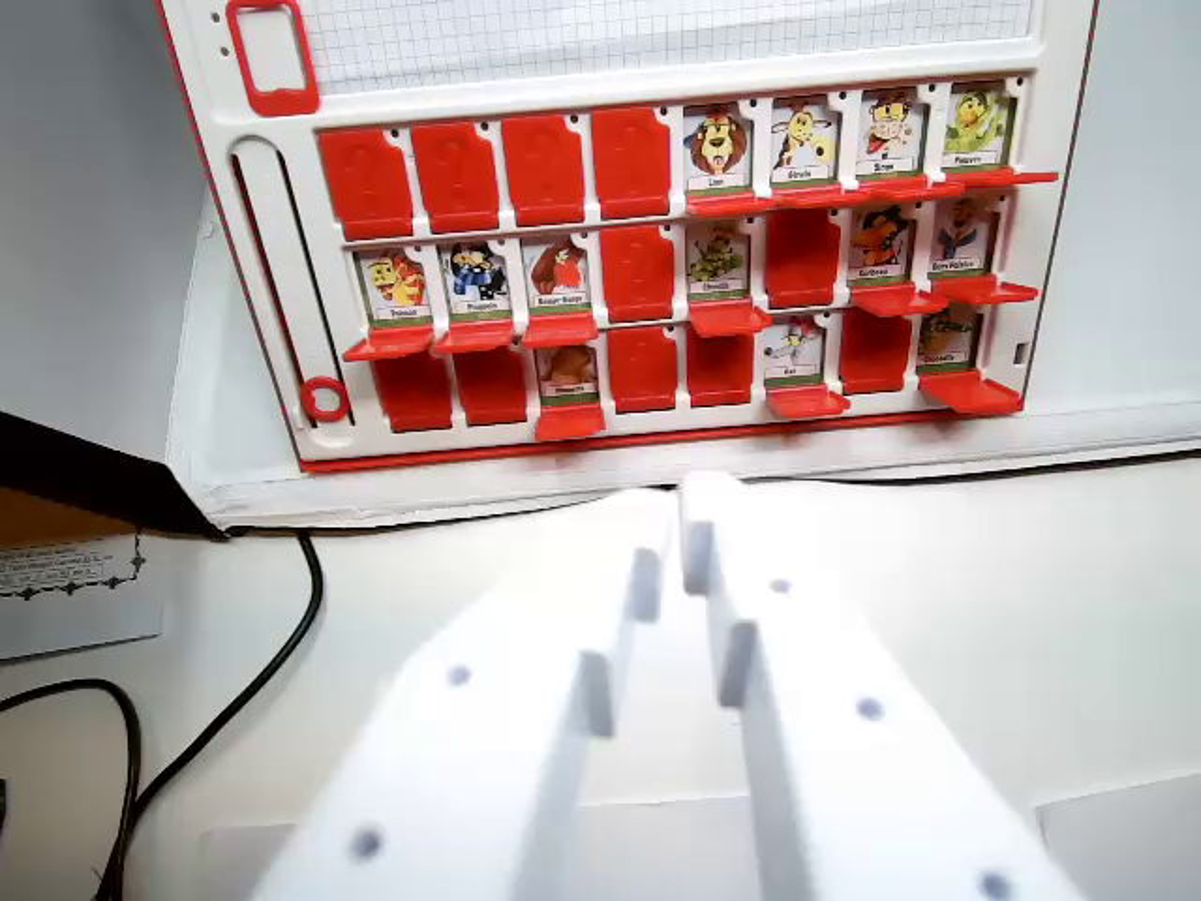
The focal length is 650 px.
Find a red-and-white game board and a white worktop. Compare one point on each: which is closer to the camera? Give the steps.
Red-and-white game board: at (638, 228), depth ≈ 24.6 cm
White worktop: at (1053, 564), depth ≈ 27.7 cm
Comparison: 24.6 < 27.7
Closer to the camera: red-and-white game board
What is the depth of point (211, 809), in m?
0.240
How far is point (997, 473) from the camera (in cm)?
29.5
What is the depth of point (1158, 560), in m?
0.277
